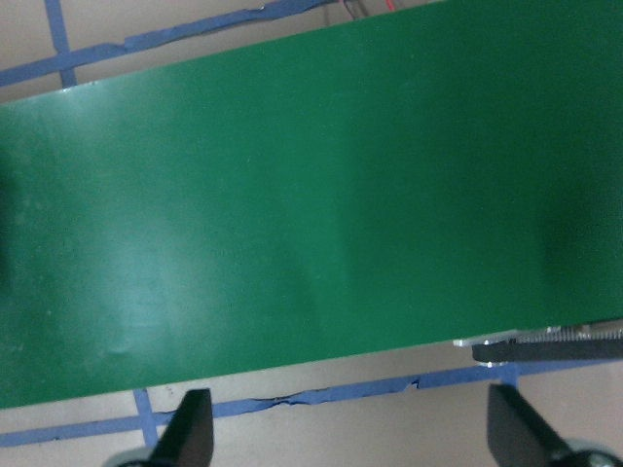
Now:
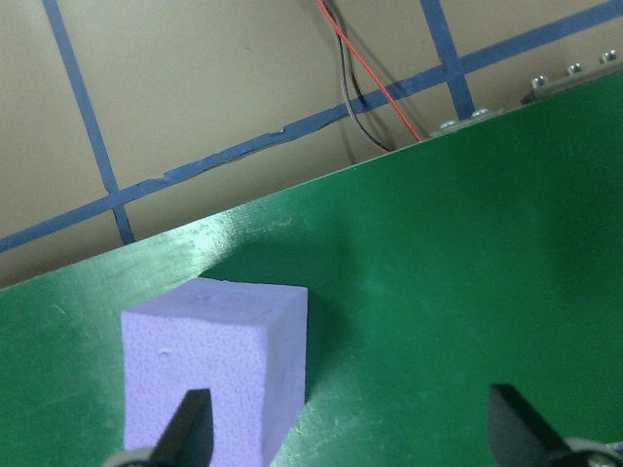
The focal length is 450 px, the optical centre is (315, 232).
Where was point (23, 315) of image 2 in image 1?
out of view
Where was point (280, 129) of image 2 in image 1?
[260, 6]
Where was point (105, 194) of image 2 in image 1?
[54, 53]
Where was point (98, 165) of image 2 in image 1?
[49, 21]
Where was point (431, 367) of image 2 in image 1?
[395, 240]
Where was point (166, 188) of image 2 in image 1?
[126, 55]
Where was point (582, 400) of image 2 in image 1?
[534, 281]
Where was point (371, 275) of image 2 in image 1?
[347, 142]
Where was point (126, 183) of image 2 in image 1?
[79, 44]
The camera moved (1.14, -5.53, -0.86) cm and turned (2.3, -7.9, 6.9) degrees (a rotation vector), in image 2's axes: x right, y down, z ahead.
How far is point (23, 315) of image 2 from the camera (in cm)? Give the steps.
In image 1: out of view, so can't triangulate
Estimated depth ≈ 25.2 cm
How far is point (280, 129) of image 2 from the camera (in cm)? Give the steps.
In image 1: (260, 6)
Lens distortion: small
With the camera's turn undone = (260, 6) rotated by (-2.3, 7.9, -6.9) degrees = (298, 35)
Disparity in y = 35 - 129 = -94 px
Pixels from centre = 35 - 232 = -197 px
Depth = (focal length · move down - pixels from centre · move ahead) / disparity = (450 · (-5.53) - (-197) · (-0.86)) / (-94) = (-2488.5 - 169.42) / (-94) = -2657.92 / (-94) = 28.3 cm
